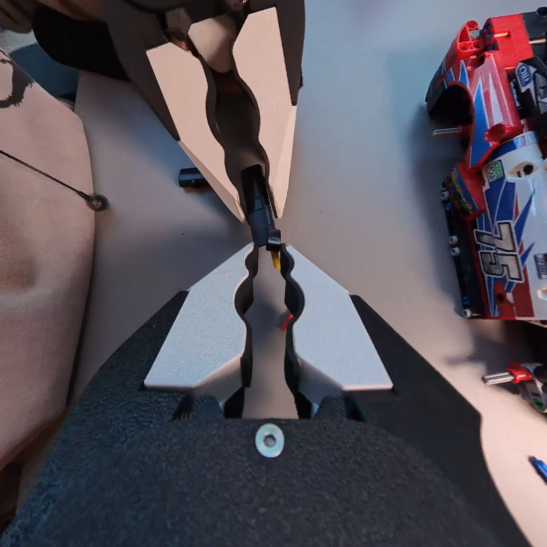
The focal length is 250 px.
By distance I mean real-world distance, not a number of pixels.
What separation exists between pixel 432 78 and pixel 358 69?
5.8cm

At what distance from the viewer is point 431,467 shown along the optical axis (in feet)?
0.154

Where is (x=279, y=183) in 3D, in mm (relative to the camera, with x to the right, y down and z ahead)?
(4, -56, 151)

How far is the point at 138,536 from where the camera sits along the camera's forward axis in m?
0.039

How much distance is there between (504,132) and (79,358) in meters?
0.299

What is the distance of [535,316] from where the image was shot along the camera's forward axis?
0.123 meters

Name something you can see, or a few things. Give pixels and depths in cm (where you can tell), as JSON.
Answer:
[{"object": "yellow pin", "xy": [276, 261]}, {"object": "small black connector", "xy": [273, 240], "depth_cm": 14.7}, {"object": "black cylinder", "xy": [257, 204], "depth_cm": 15.7}]

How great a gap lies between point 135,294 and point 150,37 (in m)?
0.150

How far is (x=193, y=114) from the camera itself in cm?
13.1

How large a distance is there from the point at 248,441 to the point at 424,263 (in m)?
0.164

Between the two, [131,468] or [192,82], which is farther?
[192,82]

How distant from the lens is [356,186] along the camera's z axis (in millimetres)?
182

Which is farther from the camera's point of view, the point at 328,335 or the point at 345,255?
the point at 345,255

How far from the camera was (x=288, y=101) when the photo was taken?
13.0 centimetres

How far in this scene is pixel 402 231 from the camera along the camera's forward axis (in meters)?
0.173

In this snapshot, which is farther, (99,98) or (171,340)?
(99,98)

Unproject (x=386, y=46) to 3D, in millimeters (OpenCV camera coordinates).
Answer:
(94, -190, 202)

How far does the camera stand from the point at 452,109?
0.182 meters
